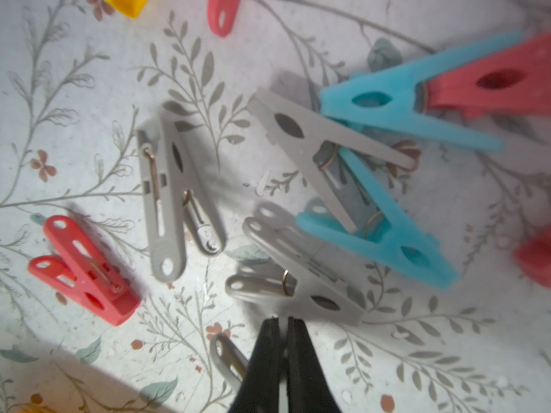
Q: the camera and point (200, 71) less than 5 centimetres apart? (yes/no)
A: No
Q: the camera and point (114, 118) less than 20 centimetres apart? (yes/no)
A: Yes
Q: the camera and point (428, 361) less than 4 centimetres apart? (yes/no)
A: No
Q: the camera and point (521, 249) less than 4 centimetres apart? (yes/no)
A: No
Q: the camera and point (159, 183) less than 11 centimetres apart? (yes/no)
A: Yes
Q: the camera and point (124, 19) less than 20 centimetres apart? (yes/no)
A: Yes
